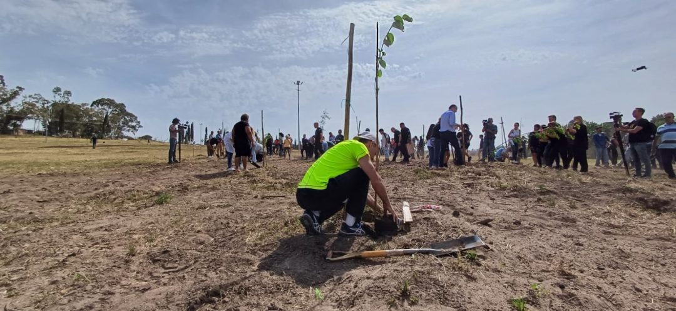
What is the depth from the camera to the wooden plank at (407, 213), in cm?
398.6
